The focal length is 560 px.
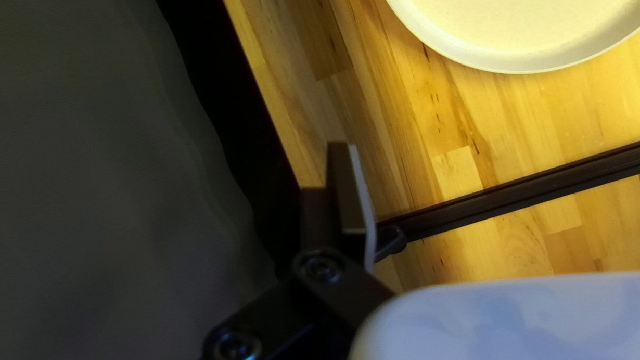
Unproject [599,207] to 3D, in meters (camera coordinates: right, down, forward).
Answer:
(0.242, 0.023, 0.502)

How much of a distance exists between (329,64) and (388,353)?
16.67 inches

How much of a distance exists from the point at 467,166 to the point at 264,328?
426 mm

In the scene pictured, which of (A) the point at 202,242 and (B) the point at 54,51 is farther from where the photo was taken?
(A) the point at 202,242

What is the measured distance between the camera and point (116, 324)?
16.80 inches

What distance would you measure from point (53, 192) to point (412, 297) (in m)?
0.393

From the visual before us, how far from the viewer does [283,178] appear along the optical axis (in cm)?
63.6

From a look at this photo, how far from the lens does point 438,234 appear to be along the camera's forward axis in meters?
0.521

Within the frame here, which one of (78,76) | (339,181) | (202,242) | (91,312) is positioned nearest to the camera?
(339,181)

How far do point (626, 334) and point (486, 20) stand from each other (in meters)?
0.419

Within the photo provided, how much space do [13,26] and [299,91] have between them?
237mm

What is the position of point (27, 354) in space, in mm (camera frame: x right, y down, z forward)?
(-191, 114, 352)

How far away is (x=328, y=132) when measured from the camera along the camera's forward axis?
0.497 meters

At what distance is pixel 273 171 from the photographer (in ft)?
2.088

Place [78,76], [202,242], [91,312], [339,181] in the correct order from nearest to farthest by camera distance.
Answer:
[339,181], [91,312], [78,76], [202,242]

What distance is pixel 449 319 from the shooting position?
76 mm

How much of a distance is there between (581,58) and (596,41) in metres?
0.017

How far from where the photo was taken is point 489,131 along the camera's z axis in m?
0.488

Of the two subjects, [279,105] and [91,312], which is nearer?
[91,312]

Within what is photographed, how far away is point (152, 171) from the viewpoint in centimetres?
52.1

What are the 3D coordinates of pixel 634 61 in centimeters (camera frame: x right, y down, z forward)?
(25.1, -9.5, 46.2)

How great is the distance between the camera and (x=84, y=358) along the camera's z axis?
391 mm

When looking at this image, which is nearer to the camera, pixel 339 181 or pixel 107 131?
pixel 339 181
